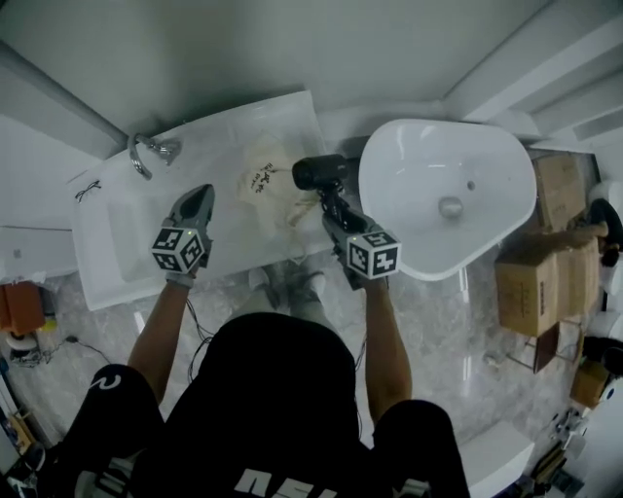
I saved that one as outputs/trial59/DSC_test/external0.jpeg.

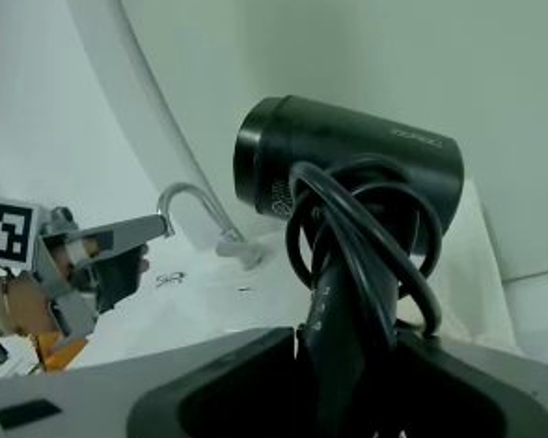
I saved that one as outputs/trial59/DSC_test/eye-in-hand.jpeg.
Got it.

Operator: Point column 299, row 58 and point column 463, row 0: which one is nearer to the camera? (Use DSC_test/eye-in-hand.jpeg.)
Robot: Point column 463, row 0.
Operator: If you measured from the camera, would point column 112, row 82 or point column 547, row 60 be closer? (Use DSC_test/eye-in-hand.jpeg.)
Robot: Point column 547, row 60.
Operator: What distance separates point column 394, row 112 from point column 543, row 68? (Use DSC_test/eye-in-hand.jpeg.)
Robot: 0.314 m.
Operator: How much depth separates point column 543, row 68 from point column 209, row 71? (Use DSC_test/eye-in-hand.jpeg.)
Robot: 0.386 m.
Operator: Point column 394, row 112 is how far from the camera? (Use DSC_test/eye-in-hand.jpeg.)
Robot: 0.518 m.
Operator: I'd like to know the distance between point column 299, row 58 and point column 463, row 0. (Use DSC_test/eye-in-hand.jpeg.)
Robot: 0.357 m.
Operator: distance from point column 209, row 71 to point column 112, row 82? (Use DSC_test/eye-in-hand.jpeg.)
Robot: 0.322 m.
